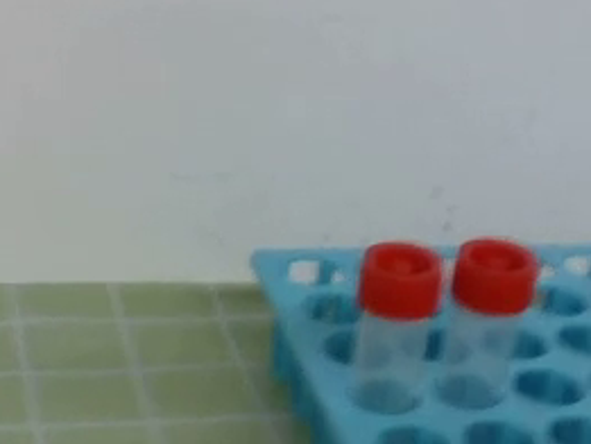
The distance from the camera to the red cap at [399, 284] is 48.7 cm.
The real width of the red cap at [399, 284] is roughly 2.9 cm.
